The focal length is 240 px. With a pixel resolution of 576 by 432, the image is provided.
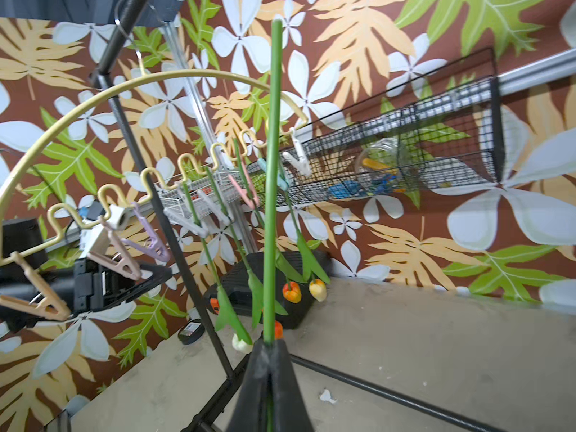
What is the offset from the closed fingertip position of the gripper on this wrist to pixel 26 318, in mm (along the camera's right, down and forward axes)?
(-329, 73, 188)

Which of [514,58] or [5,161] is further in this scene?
[5,161]

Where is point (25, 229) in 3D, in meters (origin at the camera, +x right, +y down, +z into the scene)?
(-0.335, 0.016, 0.279)

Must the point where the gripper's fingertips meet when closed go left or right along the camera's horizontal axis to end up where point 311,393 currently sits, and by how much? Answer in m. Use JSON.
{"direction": "right", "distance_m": 0.050}

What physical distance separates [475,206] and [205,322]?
0.58m

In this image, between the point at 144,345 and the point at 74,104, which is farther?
the point at 144,345

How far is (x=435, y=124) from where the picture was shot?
1.610 feet

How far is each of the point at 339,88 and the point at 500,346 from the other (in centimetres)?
55.7

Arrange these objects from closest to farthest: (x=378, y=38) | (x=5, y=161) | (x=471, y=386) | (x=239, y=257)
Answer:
(x=471, y=386) → (x=378, y=38) → (x=5, y=161) → (x=239, y=257)

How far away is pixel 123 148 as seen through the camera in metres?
0.73

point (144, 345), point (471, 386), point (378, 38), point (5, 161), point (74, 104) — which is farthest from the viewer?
point (144, 345)

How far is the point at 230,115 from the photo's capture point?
840mm

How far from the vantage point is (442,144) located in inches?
19.85

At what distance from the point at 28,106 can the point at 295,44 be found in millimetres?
705

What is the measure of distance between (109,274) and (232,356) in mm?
415

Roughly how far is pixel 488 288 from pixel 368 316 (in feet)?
0.84

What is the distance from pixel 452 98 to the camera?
440 mm

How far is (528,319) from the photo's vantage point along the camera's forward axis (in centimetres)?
47.2

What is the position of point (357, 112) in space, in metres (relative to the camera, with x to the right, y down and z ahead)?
(0.158, -0.224, 0.578)

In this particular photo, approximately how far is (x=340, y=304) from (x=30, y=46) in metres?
1.04

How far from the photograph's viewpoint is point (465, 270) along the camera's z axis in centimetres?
57.7

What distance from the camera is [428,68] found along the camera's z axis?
0.47 m

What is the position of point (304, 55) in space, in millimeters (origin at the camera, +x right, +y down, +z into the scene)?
(37, -365, 597)

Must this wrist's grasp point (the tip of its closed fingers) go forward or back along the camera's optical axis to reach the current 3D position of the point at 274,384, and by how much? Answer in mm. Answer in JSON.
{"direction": "back", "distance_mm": 23}

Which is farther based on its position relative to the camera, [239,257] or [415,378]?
[239,257]

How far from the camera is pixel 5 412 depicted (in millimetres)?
525

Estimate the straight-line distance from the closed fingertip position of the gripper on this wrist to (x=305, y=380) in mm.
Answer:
469
